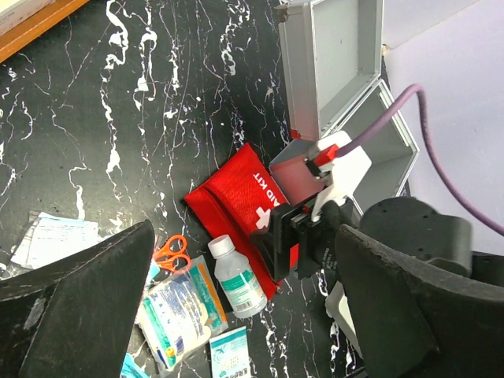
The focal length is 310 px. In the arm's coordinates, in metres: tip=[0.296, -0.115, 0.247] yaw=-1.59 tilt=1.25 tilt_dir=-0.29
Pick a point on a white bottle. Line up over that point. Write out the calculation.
White bottle: pixel (239, 281)
Where the gripper would land: (107, 255)
Gap right in the image ≈ 0.140 m
Gap up in the image ≈ -0.024 m
Image right, in the arm's axes = (cos(yaw), sin(yaw)) = (cos(-1.59), sin(-1.59)) = (-0.019, -1.000)
Image up, in the arm's axes = (-sin(yaw), cos(yaw)) = (1.000, -0.019)
Move = gap right × image right + gap up × image up = 0.140 × (-0.019, -1.000) + (-0.024) × (1.000, -0.019) = (-0.027, -0.140) m
Goal = tip + move = (0.296, -0.115) + (-0.027, -0.140) = (0.269, -0.255) m
Length of the move = √((-0.027)² + (-0.140)²) = 0.143 m
Lined up already (within 0.02 m)? 0.143 ≥ 0.02, so no
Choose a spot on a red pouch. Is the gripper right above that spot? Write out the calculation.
Red pouch: pixel (233, 204)
Where the gripper would land: (107, 255)
Gap right in the image ≈ 0.138 m
Gap up in the image ≈ 0.072 m
Image right, in the arm's axes = (cos(yaw), sin(yaw)) = (cos(-1.59), sin(-1.59)) = (-0.019, -1.000)
Image up, in the arm's axes = (-sin(yaw), cos(yaw)) = (1.000, -0.019)
Move = gap right × image right + gap up × image up = 0.138 × (-0.019, -1.000) + 0.072 × (1.000, -0.019) = (0.069, -0.139) m
Goal = tip + move = (0.296, -0.115) + (0.069, -0.139) = (0.365, -0.254) m
Length of the move = √(0.069² + (-0.139)²) = 0.155 m
Lined up (within 0.02 m)? 0.155 ≥ 0.02, so no
